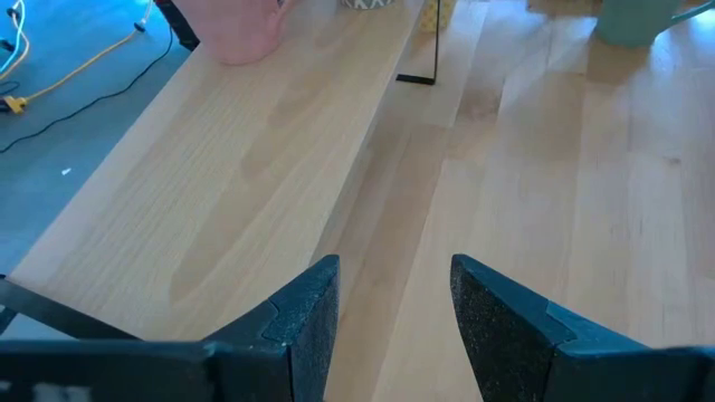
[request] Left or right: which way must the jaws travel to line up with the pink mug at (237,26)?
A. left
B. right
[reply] A.
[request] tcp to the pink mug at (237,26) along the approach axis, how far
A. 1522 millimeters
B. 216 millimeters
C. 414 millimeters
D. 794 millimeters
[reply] B.
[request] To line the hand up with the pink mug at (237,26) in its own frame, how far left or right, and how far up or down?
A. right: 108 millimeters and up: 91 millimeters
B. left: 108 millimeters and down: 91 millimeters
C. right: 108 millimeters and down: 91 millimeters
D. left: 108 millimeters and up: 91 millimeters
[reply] D.
